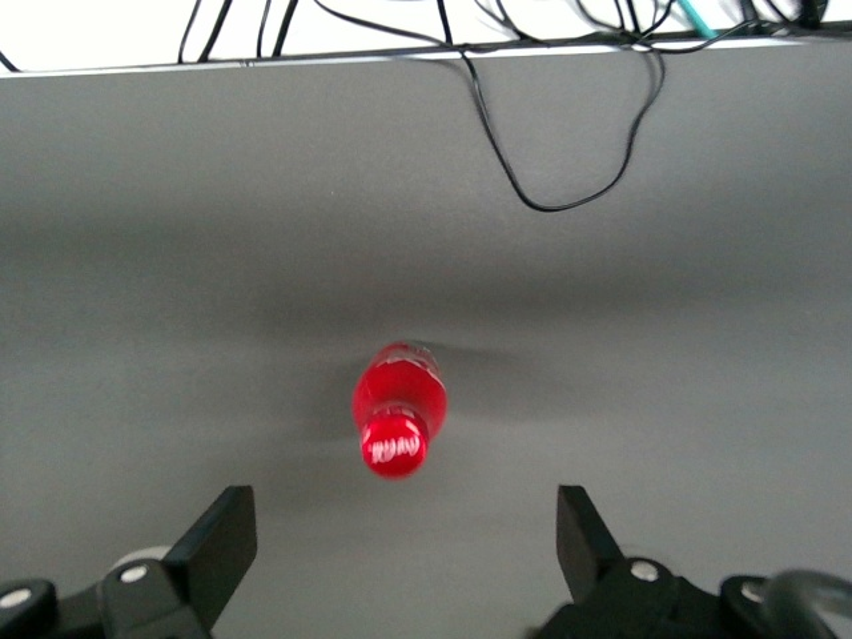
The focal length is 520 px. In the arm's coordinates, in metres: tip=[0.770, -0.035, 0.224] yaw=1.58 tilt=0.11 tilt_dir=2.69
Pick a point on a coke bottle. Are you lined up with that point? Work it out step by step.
Coke bottle: pixel (397, 405)
Where the gripper would land: (402, 446)
Error right in the picture ≈ -0.002 m
Error up in the picture ≈ 0.013 m
Picture right, in the arm's axes = (cos(yaw), sin(yaw)) = (cos(1.58), sin(1.58)) = (-0.009, 1.000)
Picture up, in the arm's axes = (-sin(yaw), cos(yaw)) = (-1.000, -0.009)
Move = error right · picture right + error up · picture up = -0.002 · (-0.009, 1.000) + 0.013 · (-1.000, -0.009) = (-0.013, -0.002) m
Goal = tip + move = (0.770, -0.035) + (-0.013, -0.002) = (0.757, -0.037) m
Length of the move = √((-0.013)² + (-0.002)²) = 0.013 m
Lined up (within 0.02 m)? 0.013 < 0.02, so yes
